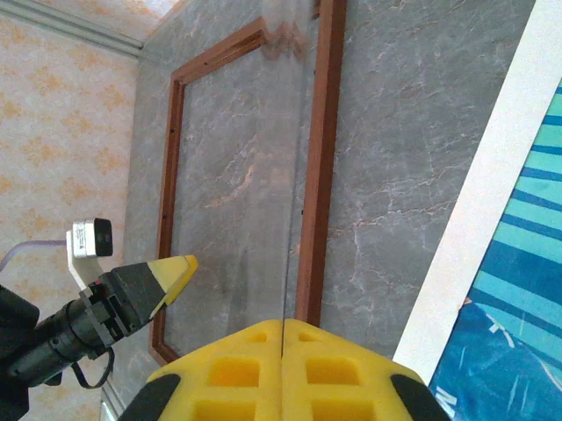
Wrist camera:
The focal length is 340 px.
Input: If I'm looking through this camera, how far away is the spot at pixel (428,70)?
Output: approximately 0.223 metres
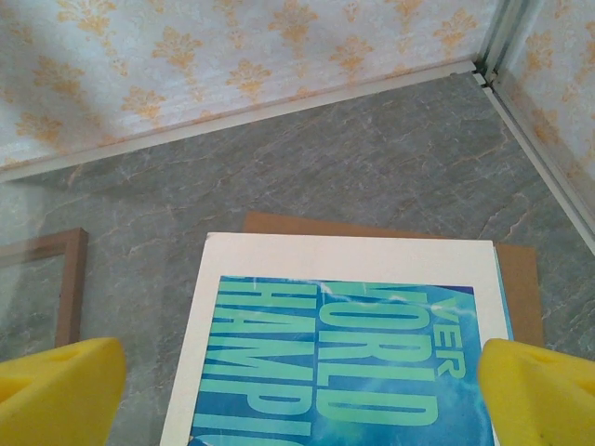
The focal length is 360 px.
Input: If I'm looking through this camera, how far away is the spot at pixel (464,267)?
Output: approximately 0.363 metres
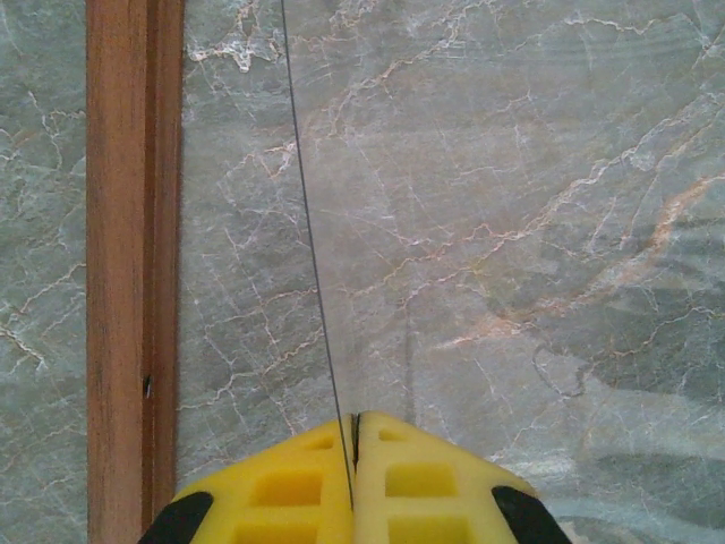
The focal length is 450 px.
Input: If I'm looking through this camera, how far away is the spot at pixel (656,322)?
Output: approximately 0.172 metres
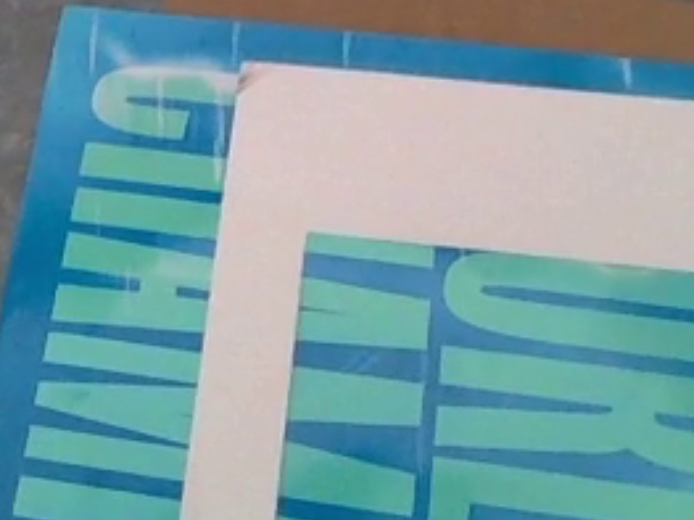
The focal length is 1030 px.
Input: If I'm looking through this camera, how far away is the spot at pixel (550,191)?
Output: approximately 0.301 metres
